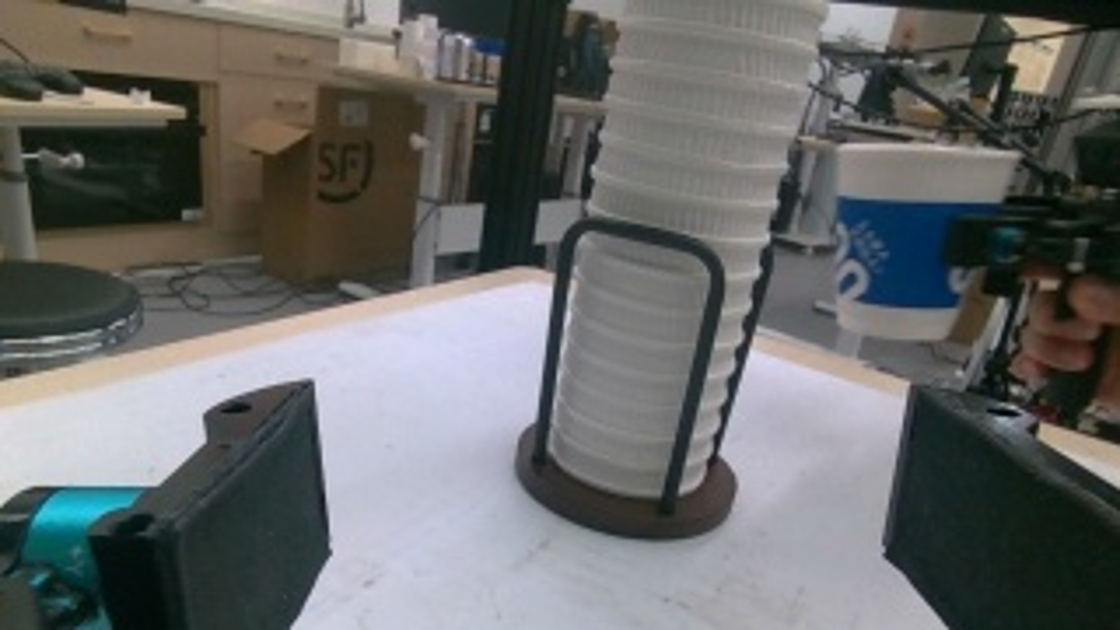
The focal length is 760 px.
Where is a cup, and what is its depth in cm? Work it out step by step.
Pixel: (911, 183)
Endpoints: (922, 339), (927, 146)
Size in pixels = sqrt((927 - 922)**2 + (339 - 146)**2) = 193 px
True size ~ 9.3 cm
Distance from the camera = focal length * true size / size in pixels = 760 * 9.3 / 193 = 36.6 cm
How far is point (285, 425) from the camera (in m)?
0.091
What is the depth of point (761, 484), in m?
0.394
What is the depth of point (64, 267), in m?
1.167
